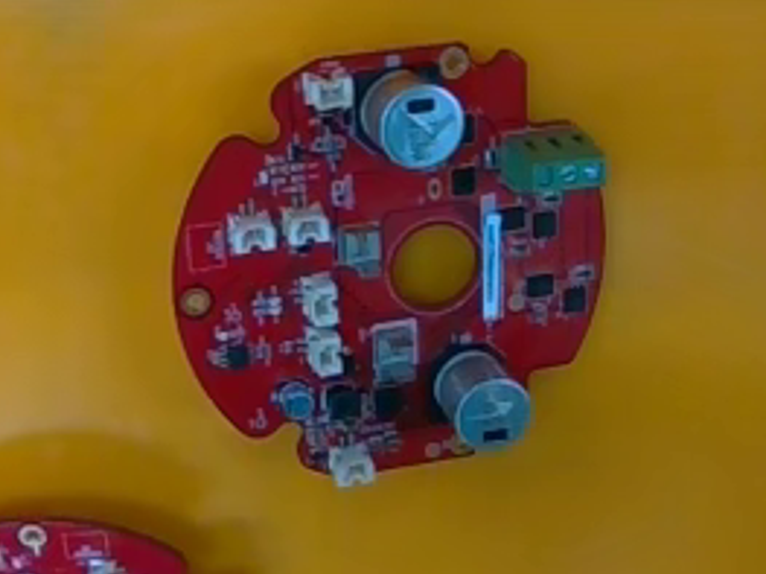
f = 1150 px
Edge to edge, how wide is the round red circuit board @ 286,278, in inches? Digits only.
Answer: 3.6
